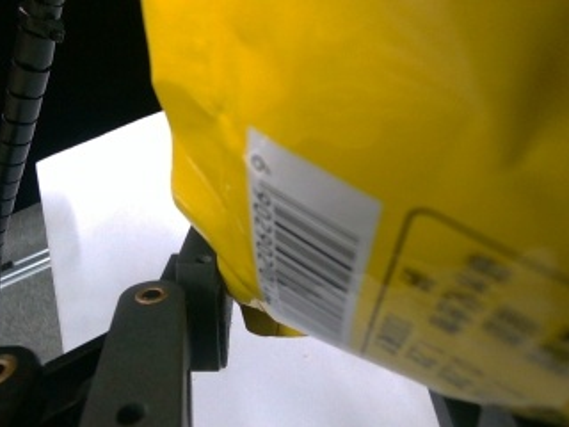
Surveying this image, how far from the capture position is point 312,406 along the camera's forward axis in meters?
0.183

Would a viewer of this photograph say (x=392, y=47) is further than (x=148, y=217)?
No

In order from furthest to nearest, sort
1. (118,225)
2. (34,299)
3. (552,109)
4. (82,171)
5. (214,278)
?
(34,299) > (82,171) > (118,225) > (214,278) > (552,109)

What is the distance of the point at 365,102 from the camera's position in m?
0.044

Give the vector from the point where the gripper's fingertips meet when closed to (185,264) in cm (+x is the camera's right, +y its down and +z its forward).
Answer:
(-2.4, 0.5, -2.8)

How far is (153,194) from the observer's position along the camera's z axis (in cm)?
29.3

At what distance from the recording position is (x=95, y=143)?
34.7 cm

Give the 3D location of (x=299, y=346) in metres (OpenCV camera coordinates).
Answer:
(0.008, 0.070, 0.204)

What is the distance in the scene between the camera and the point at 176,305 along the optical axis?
75mm

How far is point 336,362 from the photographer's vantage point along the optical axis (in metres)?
0.196

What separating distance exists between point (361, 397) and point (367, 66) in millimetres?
176

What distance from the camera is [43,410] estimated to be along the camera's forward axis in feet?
0.201

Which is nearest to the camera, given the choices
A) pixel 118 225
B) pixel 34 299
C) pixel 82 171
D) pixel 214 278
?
pixel 214 278

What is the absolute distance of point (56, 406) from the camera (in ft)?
0.206

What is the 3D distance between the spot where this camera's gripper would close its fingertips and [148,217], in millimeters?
194

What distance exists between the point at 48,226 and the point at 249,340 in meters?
0.186

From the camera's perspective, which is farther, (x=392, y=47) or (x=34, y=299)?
(x=34, y=299)

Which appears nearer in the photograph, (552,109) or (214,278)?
(552,109)

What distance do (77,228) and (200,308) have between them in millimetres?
237

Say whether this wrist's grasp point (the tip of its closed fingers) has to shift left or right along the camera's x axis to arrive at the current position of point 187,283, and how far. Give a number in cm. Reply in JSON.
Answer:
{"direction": "left", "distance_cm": 2.4}

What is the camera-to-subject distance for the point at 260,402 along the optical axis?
18.7 cm

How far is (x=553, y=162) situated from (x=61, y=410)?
77 millimetres

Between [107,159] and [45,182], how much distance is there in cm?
5.5

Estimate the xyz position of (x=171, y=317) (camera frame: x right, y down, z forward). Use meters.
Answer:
(-0.021, 0.020, 0.071)

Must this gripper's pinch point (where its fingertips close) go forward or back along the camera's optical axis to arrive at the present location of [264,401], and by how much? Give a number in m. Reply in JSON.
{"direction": "forward", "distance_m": 0.074}

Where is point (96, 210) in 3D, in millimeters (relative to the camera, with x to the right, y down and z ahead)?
(-144, -2, 288)

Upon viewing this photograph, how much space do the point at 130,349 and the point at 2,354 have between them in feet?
0.070
